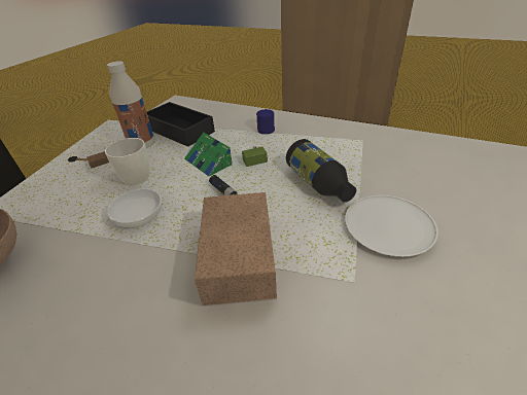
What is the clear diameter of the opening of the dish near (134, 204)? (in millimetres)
83 millimetres
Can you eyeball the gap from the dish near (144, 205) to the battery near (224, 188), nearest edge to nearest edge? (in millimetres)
91 millimetres
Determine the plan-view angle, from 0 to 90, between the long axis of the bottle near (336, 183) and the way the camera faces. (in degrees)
25 degrees
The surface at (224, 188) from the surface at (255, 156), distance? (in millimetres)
109 millimetres
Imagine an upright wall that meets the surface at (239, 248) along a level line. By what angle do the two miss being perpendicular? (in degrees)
0 degrees
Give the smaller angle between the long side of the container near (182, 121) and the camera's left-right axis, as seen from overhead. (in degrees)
39 degrees
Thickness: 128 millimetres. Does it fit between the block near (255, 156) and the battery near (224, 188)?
no
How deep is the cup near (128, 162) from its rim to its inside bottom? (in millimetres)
63 millimetres
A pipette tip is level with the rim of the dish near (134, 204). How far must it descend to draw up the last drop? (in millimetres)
15 millimetres
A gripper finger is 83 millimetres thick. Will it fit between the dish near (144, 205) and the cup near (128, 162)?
no
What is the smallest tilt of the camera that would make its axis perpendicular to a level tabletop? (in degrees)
51 degrees
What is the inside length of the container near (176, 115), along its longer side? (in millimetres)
146 millimetres
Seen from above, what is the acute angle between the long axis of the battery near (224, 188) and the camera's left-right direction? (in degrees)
51 degrees
